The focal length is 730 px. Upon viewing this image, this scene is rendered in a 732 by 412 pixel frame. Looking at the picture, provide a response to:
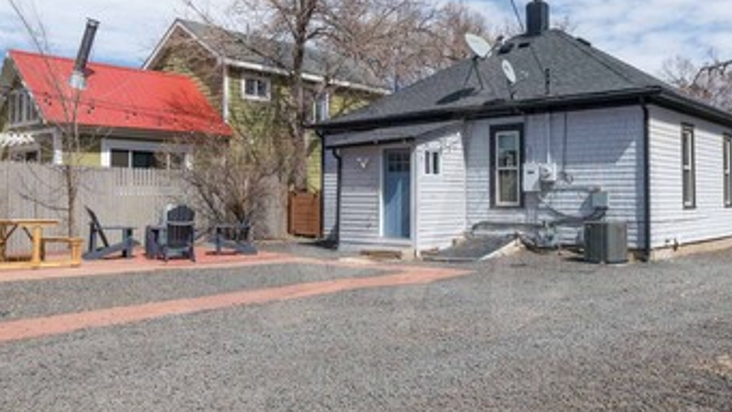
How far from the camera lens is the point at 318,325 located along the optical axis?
7.55m

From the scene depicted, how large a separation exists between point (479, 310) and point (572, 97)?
7415mm

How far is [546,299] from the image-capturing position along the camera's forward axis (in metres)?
9.12

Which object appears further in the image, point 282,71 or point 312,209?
point 282,71

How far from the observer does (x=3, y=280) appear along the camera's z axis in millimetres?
11069

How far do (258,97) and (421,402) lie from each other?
22.4m

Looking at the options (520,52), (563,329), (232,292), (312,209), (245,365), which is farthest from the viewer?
(312,209)

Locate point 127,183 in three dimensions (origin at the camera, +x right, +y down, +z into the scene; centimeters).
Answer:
(-562, -53, 1783)

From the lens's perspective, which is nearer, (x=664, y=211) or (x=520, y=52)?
(x=664, y=211)

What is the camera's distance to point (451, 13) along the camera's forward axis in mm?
38433

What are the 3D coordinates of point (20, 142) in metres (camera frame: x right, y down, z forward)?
(-9.37, -1.72, 20.69)

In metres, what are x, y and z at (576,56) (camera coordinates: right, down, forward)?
(4.78, -3.38, 16.34)

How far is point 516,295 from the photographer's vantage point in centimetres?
951

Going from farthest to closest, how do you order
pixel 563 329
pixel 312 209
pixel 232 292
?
1. pixel 312 209
2. pixel 232 292
3. pixel 563 329

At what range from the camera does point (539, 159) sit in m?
15.0

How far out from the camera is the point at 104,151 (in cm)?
2231

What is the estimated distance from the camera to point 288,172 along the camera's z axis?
75.7 feet

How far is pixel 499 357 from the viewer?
5940mm

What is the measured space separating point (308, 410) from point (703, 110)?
552 inches

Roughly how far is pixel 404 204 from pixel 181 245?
4.51 m

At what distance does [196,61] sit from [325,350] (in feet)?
71.2

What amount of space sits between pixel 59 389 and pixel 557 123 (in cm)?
1178

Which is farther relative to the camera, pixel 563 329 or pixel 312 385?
pixel 563 329
